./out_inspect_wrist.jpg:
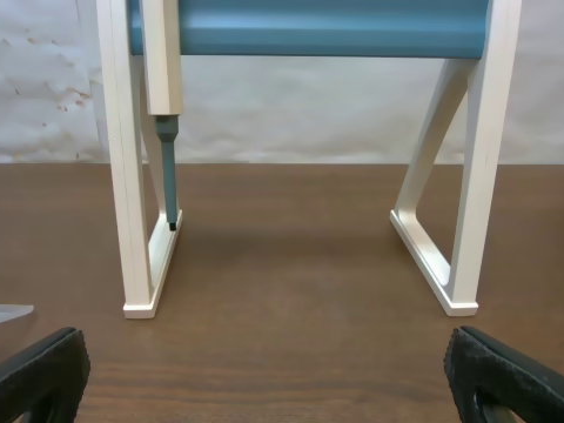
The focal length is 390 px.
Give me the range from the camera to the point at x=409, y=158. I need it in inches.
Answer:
25.2 inches
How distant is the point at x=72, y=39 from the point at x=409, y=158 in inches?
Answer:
21.2 inches
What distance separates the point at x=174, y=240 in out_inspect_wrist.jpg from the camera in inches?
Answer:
16.6 inches
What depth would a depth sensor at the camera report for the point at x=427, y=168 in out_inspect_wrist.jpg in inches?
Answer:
16.0 inches
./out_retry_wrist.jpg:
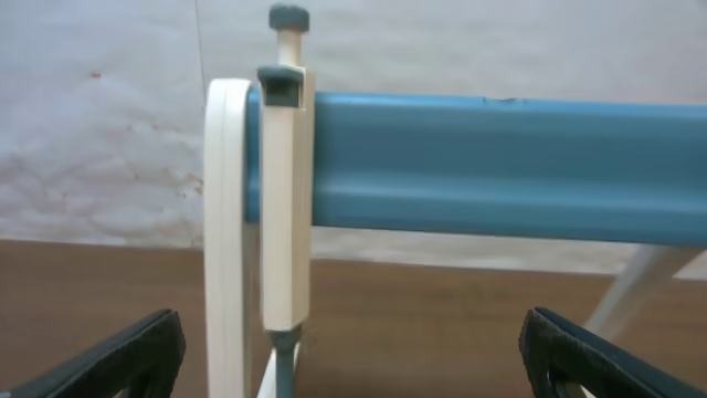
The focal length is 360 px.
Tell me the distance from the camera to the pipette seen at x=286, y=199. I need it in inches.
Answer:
6.8 inches
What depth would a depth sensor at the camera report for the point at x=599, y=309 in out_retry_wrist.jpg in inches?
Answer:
11.3 inches
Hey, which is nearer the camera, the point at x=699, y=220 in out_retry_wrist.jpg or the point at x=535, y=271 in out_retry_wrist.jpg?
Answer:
the point at x=699, y=220 in out_retry_wrist.jpg
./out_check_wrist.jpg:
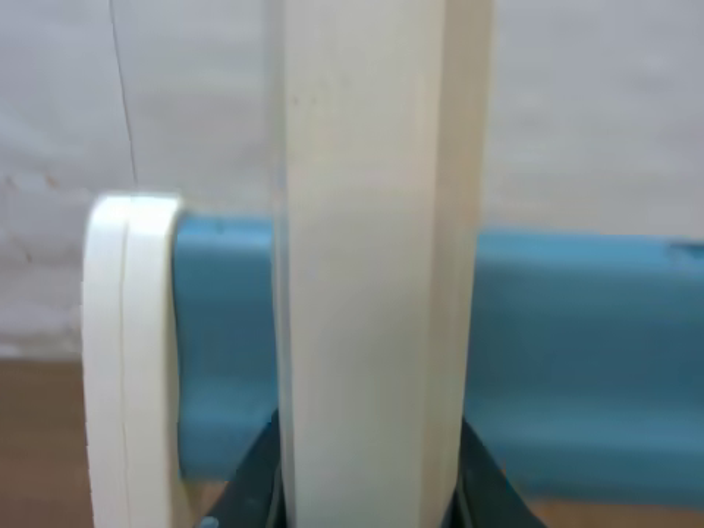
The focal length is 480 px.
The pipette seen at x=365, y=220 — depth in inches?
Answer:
2.4 inches
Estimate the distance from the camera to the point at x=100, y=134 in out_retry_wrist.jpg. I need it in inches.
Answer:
19.5 inches
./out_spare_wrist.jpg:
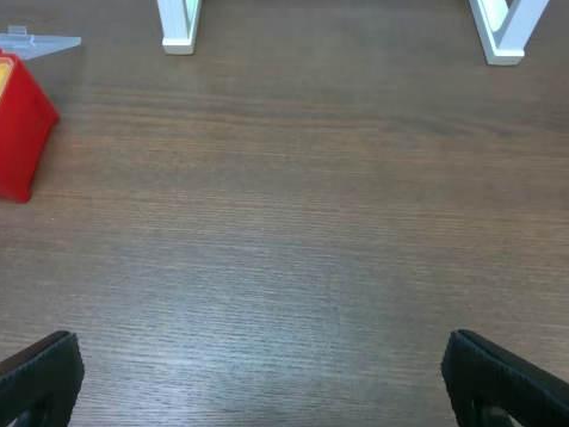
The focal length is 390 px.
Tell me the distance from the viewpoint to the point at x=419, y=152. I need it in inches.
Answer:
12.2 inches
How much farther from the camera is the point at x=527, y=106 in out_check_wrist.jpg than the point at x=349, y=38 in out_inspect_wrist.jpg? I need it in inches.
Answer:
3.4 inches
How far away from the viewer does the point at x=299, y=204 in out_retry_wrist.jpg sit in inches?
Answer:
7.0 inches
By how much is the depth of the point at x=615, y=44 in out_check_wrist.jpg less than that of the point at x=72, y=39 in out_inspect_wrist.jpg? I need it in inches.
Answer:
7.0 inches
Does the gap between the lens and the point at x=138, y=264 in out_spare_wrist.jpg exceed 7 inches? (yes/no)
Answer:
yes
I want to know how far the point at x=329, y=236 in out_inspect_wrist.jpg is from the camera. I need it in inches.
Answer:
17.7 inches
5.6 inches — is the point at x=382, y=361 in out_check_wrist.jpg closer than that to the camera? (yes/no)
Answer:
yes
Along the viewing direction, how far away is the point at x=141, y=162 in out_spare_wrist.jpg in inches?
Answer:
11.5 inches
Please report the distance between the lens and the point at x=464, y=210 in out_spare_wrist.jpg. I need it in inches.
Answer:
11.3 inches
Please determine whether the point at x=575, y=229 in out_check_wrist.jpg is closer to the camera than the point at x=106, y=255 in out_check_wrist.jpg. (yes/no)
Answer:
no
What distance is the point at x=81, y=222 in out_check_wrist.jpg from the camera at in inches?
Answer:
16.7 inches
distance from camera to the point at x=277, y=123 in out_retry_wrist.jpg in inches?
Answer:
6.6 inches
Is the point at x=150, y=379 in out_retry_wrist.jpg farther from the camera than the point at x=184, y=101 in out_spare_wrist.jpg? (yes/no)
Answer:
no
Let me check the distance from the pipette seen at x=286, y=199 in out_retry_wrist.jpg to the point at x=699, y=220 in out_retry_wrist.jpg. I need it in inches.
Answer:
8.4 inches
